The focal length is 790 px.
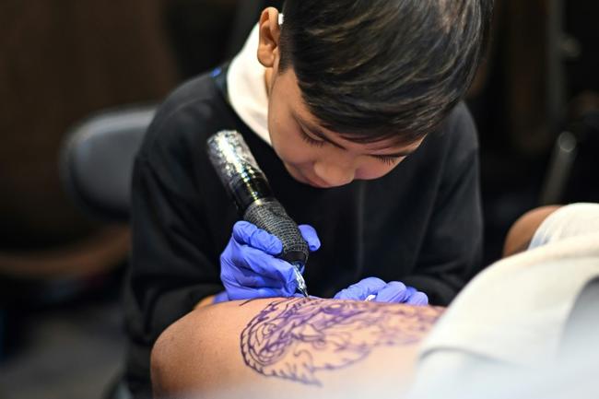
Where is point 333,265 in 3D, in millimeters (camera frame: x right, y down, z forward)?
(41, 82, 971)

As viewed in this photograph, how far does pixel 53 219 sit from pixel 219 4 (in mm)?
784

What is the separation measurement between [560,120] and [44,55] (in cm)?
132

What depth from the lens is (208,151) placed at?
853 mm

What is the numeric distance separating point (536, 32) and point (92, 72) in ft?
3.76

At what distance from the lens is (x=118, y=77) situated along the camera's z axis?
2084mm

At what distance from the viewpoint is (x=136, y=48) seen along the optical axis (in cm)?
208

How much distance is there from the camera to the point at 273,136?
2.57 feet

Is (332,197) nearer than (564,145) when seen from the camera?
Yes

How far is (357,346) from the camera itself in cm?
58

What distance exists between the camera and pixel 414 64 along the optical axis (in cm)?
64

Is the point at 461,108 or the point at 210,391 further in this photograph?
the point at 461,108

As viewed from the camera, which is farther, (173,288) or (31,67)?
(31,67)

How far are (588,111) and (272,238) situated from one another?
145cm

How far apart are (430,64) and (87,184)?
73cm

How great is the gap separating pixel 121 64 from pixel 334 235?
1.29 metres

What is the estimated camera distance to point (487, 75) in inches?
83.2

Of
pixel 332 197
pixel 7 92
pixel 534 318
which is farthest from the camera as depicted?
pixel 7 92

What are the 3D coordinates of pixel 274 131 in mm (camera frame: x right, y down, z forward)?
(-25, -67, 774)

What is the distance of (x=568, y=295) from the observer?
55 cm

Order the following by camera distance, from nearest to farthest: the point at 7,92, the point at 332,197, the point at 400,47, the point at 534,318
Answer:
the point at 534,318 < the point at 400,47 < the point at 332,197 < the point at 7,92

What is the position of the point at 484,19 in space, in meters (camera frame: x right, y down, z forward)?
(0.16, -0.16, 0.69)

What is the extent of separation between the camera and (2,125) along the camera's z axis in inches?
77.2
